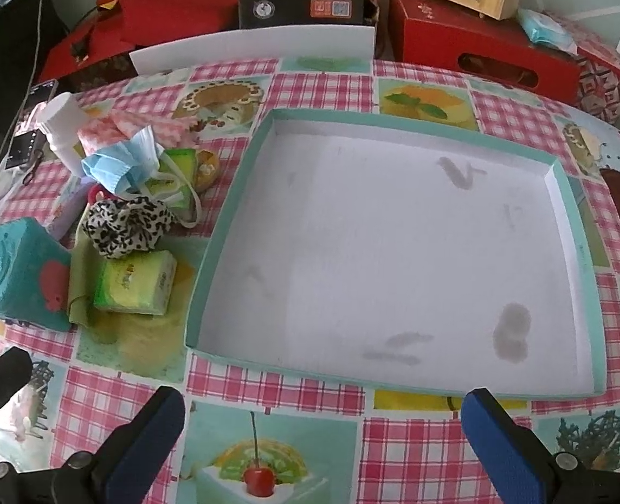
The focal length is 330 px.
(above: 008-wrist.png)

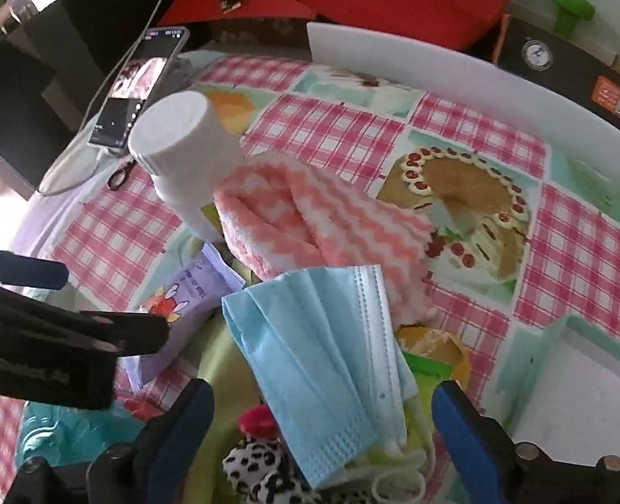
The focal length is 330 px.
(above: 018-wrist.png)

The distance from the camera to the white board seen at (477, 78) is 26.7 cm.
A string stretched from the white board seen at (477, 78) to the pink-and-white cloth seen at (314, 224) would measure 24.4 cm.
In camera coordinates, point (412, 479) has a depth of 12.3 cm.
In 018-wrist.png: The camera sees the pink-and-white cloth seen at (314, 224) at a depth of 17.8 cm.
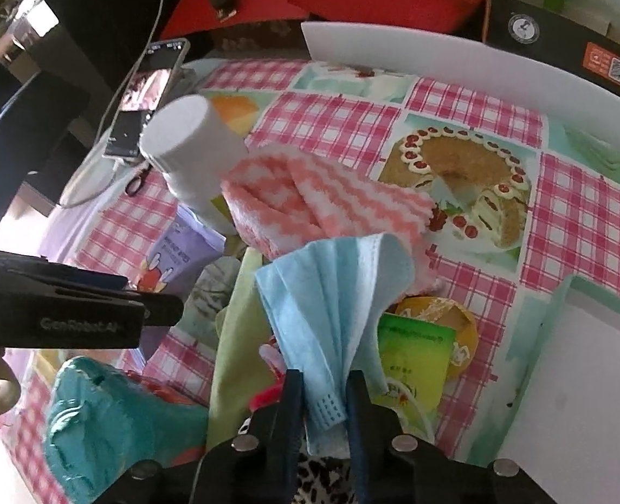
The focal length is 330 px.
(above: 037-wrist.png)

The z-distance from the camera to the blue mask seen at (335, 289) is 13.5 cm.
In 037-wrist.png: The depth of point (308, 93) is 30.2 cm.
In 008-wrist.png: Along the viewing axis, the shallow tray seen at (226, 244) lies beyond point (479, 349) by 4.6 cm.
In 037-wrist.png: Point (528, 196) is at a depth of 20.5 cm.
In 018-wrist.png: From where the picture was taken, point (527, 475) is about 5.3 cm away.
